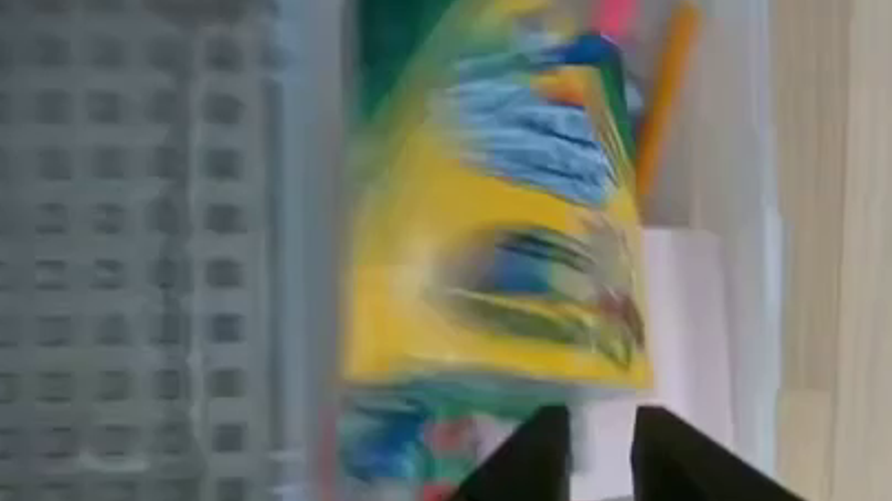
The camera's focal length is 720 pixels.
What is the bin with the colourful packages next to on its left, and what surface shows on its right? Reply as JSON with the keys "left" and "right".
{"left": "grey basket-like surface with square holes", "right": "light wooden surface"}

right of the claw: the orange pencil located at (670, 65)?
yep

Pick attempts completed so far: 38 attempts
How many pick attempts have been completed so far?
So far, 38 pick attempts have been completed.

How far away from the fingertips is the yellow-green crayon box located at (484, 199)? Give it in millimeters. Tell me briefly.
84 millimeters away.

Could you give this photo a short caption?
Colourful packages in a plastic bin

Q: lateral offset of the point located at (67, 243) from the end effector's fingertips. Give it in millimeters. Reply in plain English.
Roughly 153 millimeters to the left for the point located at (67, 243).

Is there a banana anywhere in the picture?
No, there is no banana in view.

